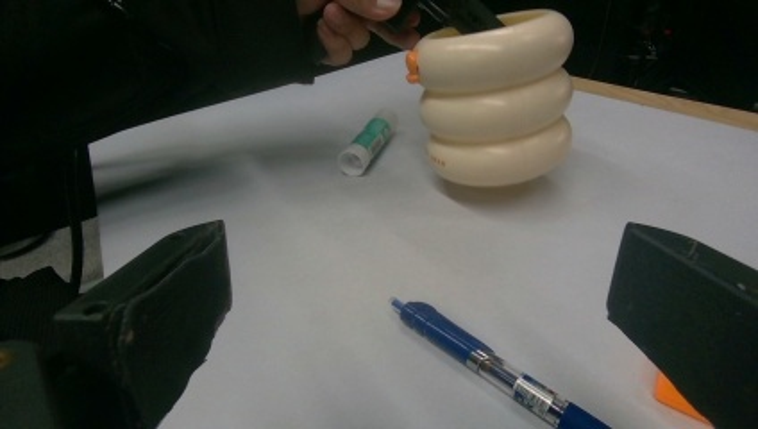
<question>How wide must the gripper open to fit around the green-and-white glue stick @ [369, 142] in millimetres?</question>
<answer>26mm</answer>
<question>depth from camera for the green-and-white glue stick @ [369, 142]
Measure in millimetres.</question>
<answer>345mm</answer>
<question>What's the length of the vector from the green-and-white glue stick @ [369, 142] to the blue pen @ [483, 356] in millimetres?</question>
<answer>219mm</answer>
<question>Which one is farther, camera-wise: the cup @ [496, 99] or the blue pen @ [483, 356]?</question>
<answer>the cup</answer>
